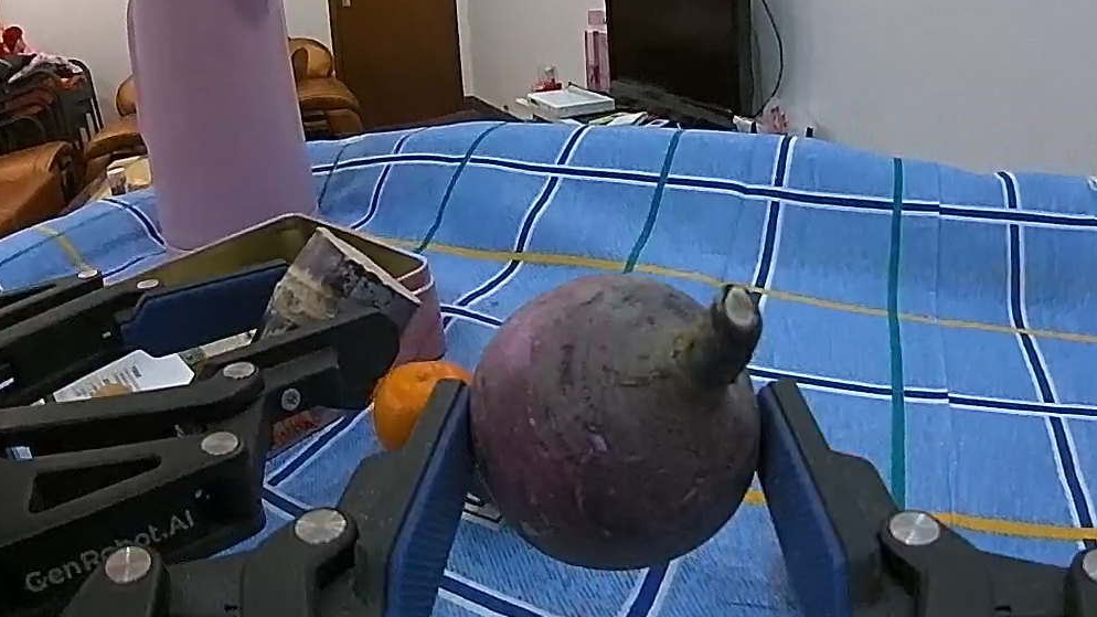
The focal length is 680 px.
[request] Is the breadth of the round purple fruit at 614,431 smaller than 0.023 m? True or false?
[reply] false
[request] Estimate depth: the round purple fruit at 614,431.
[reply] That's 9.3 cm.
